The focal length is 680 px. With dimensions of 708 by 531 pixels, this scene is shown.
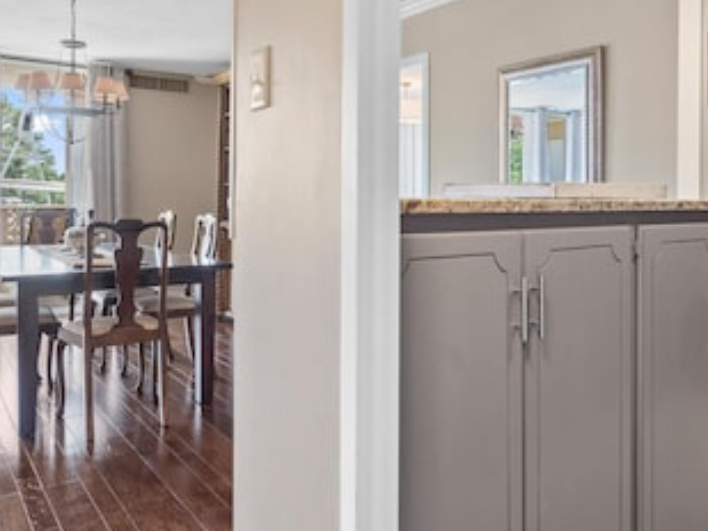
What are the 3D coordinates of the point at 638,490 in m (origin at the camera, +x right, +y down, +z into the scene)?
(0.76, 0.60, 1.80)

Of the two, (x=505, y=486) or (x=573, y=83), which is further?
(x=573, y=83)

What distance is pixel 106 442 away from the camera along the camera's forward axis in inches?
136

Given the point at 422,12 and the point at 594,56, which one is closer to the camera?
the point at 594,56

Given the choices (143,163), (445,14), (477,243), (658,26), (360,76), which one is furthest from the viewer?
(143,163)

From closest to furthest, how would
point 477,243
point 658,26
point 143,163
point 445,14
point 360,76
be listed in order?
point 360,76
point 477,243
point 658,26
point 445,14
point 143,163

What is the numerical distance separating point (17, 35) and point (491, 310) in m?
5.99

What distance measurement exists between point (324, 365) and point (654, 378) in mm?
1028

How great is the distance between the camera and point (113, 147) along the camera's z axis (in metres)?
7.20

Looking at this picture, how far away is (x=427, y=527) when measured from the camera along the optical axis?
4.54 ft

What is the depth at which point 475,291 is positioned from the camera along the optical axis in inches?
55.7

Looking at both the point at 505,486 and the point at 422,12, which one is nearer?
the point at 505,486

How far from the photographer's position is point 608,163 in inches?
130

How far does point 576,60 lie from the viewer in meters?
3.44

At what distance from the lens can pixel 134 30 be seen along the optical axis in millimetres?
5796

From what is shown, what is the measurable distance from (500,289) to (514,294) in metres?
0.04

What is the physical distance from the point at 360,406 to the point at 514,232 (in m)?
0.53

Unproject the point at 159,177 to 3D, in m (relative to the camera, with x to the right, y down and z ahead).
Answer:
(-2.06, -0.97, 7.61)

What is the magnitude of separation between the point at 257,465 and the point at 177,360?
360 centimetres

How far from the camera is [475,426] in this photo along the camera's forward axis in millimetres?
1439

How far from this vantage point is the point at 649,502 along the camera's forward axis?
72.2 inches

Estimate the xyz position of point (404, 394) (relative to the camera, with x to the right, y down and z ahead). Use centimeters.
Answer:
(10, 25, 133)

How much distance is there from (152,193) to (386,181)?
22.4 feet
